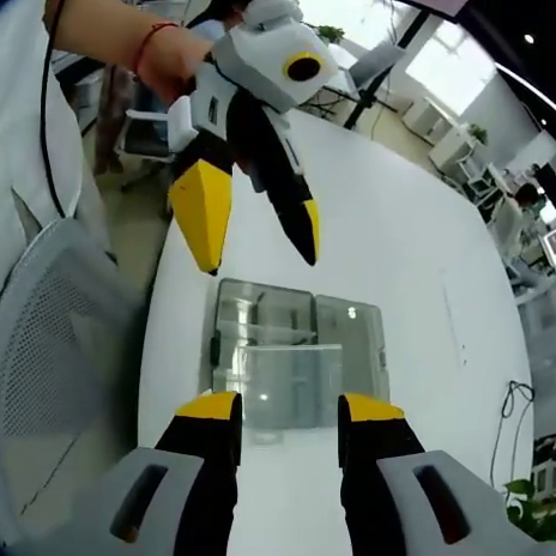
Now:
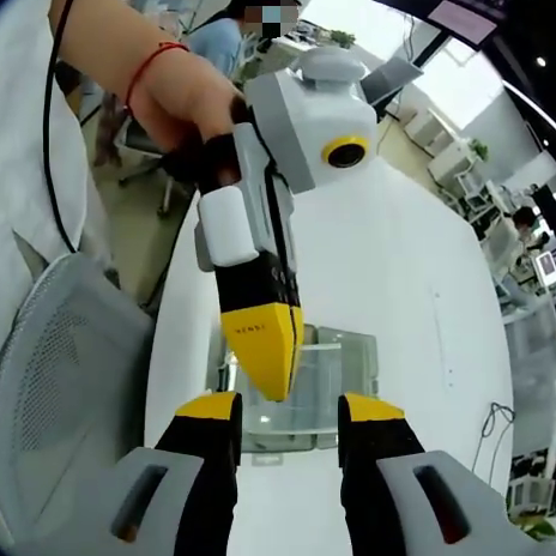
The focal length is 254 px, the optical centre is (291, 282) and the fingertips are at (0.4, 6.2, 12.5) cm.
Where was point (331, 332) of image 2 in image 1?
[330, 300]
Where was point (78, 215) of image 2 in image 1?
[73, 189]
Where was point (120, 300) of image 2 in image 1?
[113, 273]
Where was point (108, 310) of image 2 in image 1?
[101, 281]
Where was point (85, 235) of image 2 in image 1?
[80, 211]
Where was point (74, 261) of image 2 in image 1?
[66, 225]
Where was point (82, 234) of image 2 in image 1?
[76, 209]
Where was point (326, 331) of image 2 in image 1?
[324, 298]
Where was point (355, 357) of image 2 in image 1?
[358, 328]
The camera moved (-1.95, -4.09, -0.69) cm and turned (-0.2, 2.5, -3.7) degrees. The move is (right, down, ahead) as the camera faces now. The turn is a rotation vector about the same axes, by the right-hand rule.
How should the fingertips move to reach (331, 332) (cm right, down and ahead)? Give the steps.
In image 1: (330, 300)
Lens distortion: small
Corrected for the turn = (330, 300) rotated by (0.2, -2.5, 3.7) degrees = (318, 301)
Shift in y = 301 - 332 = -31 px
Pixels from centre = 301 - 282 = 19 px
Depth = (focal length * move down - pixels from centre * move ahead) / shift = (254 * (-4.09) - 19 * (-0.69)) / (-31) = (-1038.86 - (-13.11)) / (-31) = -1025.75 / (-31) = 33.1 cm
Right of the camera: about 5.4 cm
Down from the camera: about 6.7 cm
Offset = (right, down, depth) - fingertips = (5.4, 6.7, 33.1) - (0.4, 6.2, 12.5) = (5.0, 0.5, 20.6) cm
Would closing now pinch that exact spot? no
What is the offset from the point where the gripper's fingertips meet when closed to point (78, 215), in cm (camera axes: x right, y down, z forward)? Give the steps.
In image 1: (73, 189)
Lens distortion: too large to triangulate
Depth by eye: about 16.5 cm
Right of the camera: about -19.4 cm
Down from the camera: about -6.1 cm
Offset = (right, down, depth) - fingertips = (-19.4, -6.1, 16.5) - (0.4, 6.2, 12.5) = (-19.8, -12.3, 4.0) cm
Would closing now pinch that exact spot? no
